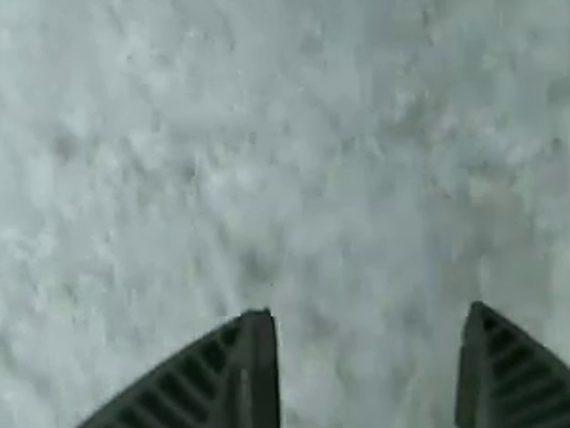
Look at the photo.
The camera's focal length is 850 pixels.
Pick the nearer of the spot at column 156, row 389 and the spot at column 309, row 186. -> The spot at column 156, row 389
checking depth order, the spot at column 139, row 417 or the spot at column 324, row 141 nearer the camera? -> The spot at column 139, row 417
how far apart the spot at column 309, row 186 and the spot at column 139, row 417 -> 127 mm
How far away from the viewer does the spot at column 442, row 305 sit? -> 230 mm
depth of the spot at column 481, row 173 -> 222 mm
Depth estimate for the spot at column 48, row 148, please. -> 228 mm
